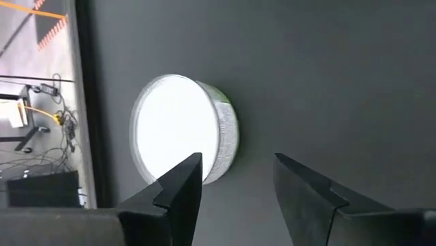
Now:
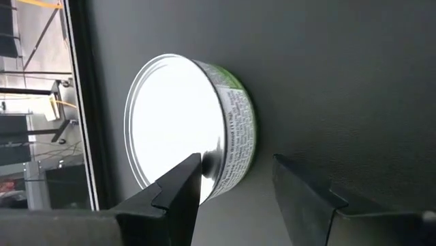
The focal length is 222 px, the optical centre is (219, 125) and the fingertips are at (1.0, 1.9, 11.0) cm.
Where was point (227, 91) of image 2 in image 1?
[219, 105]
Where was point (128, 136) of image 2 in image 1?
[133, 141]
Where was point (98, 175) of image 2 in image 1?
[97, 182]
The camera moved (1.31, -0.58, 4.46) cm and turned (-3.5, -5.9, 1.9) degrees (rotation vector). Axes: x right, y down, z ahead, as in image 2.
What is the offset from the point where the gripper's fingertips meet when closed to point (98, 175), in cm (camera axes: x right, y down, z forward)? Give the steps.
In image 1: (97, 182)
Lens distortion: small
With the camera's turn undone = (97, 182) rotated by (3.5, 5.9, -1.9) degrees = (128, 169)
Parallax in x = 128 - 98 = 30 px
Pixels from centre = 128 - 219 = -91 px
Depth = (focal length * move right - pixels from centre * move ahead) / parallax = (222 * 1.31 - (-91) * 4.46) / 30 = (290.82 - (-405.86)) / 30 = 696.68 / 30 = 23.2 cm
Right of the camera ≈ -12.8 cm
Down from the camera ≈ 5.3 cm
Offset = (right, down, depth) - fingertips = (-12.8, 5.3, 23.2) - (1.0, 1.9, 11.0) = (-13.8, 3.4, 12.2) cm
Is that point where the fingertips would close? no
